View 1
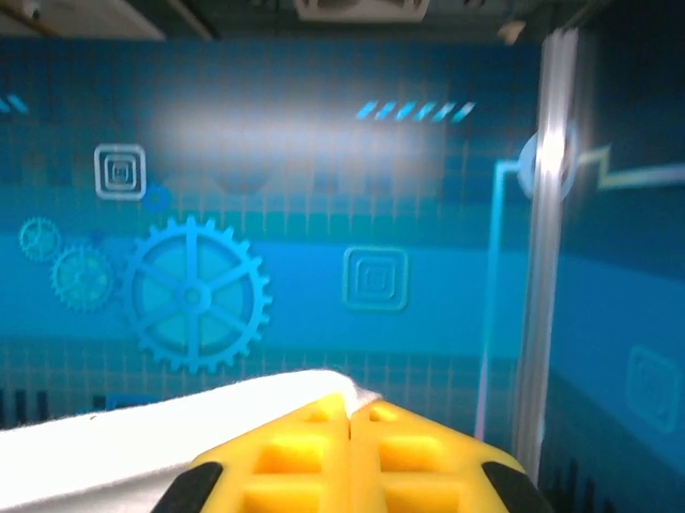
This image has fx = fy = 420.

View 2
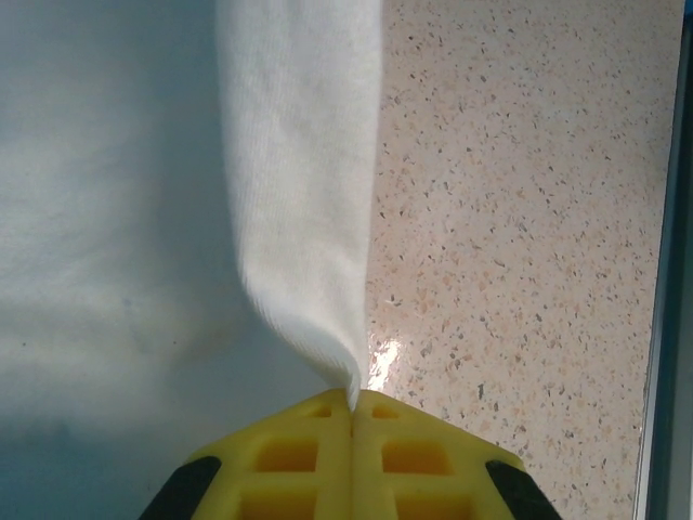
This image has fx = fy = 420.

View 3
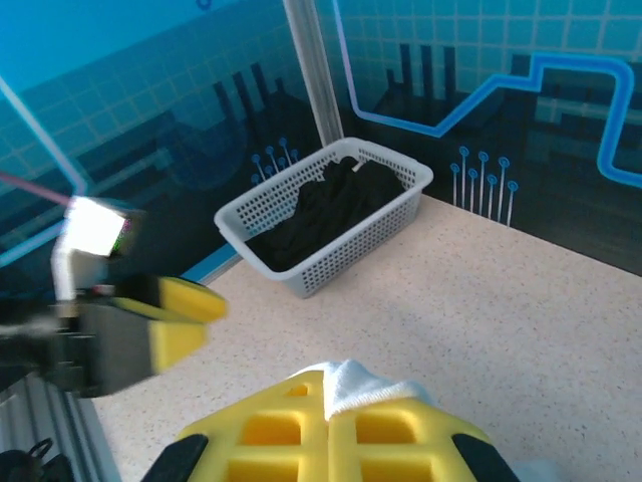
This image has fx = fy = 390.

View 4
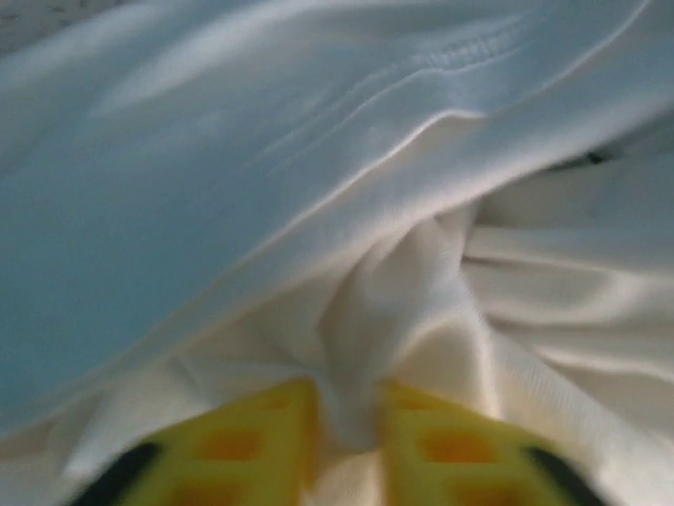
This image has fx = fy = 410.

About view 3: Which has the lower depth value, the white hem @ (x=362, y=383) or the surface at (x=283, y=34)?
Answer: the white hem @ (x=362, y=383)
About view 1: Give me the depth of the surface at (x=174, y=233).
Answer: around 29.0 inches
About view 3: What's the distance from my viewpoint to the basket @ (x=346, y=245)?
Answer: around 25.1 inches
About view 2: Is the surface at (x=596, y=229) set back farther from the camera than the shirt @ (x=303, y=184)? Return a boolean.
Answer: true
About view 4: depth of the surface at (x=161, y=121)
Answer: around 4.4 inches
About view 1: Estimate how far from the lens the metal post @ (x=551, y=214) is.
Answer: around 26.4 inches
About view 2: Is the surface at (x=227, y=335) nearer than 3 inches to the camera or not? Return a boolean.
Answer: false
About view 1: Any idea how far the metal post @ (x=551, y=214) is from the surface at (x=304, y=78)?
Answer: around 18.1 inches
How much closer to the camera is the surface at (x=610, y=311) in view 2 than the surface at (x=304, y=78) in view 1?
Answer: 19.0 inches
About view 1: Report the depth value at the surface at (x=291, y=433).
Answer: around 2.9 inches
